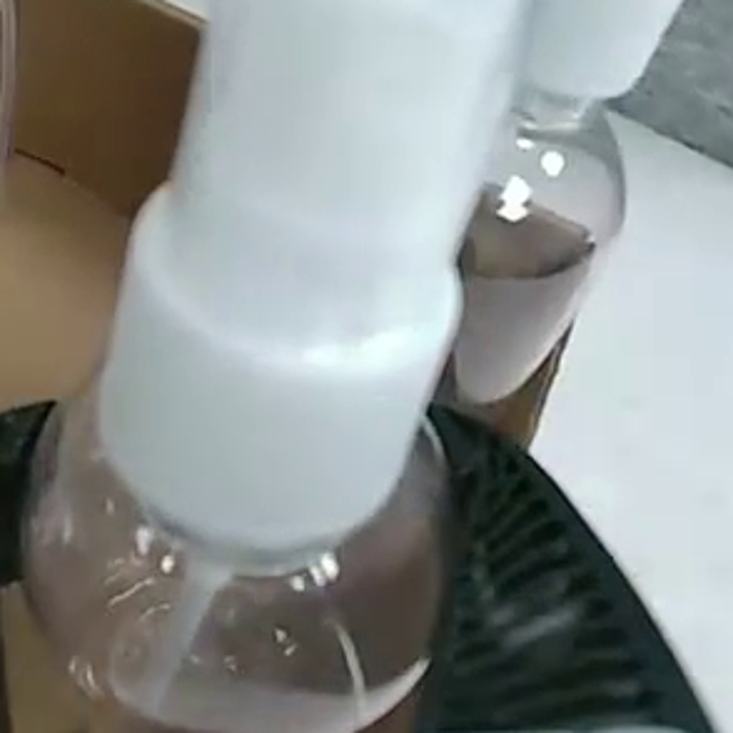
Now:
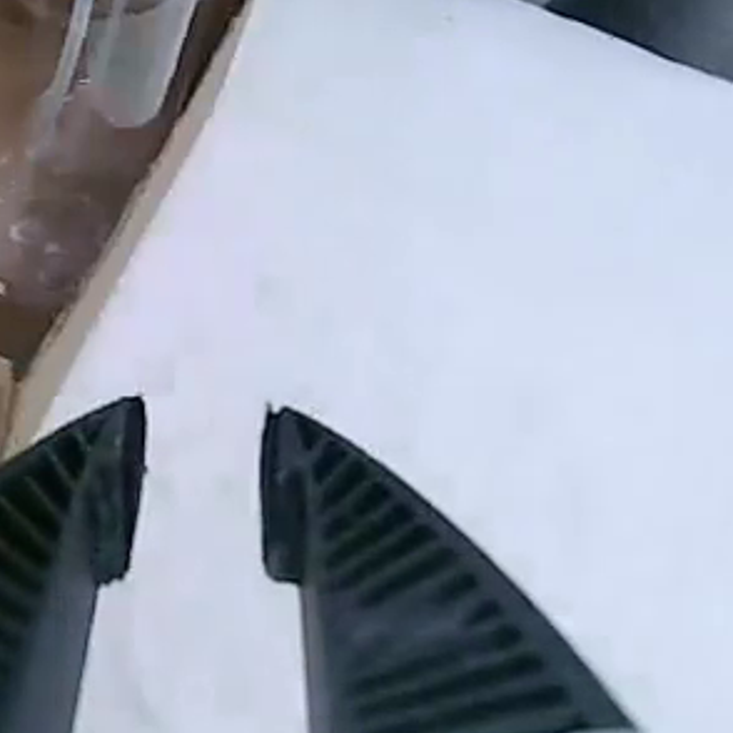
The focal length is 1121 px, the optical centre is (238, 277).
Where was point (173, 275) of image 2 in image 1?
hidden
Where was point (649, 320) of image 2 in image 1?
out of view
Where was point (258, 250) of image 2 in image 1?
hidden
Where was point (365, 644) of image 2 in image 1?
on the gripper
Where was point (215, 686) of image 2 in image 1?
out of view
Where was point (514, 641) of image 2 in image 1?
on the gripper
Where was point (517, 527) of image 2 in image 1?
out of view
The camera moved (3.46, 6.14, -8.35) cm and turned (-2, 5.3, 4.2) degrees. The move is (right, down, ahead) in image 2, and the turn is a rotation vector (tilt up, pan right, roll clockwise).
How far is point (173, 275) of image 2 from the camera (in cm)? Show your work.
Match in image 1: hidden, so can't triangulate
Depth by eye ~ 28.5 cm
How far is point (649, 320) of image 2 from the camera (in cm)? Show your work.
Match in image 1: out of view, so can't triangulate
Depth by eye ~ 31.7 cm
